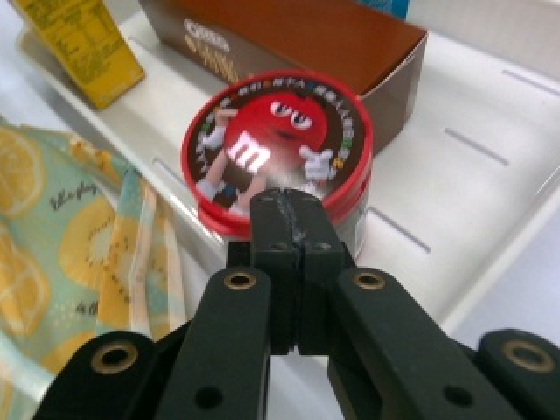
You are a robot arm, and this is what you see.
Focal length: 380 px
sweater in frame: no
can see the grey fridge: no
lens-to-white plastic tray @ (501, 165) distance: 19.4 centimeters
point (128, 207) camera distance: 16.4 centimeters
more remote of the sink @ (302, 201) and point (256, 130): not in view
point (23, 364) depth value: 11.1 centimeters
